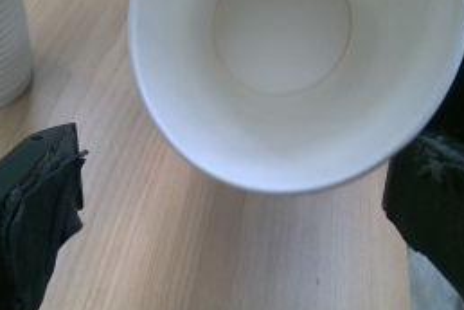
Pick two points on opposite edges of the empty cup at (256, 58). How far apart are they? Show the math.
Actual size ≈ 7.1 cm
Edges: (132, 58), (461, 58)
Apparent size = 461 - 132 = 329 px
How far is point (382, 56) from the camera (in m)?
0.098
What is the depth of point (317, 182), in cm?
9.0
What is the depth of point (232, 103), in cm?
11.0
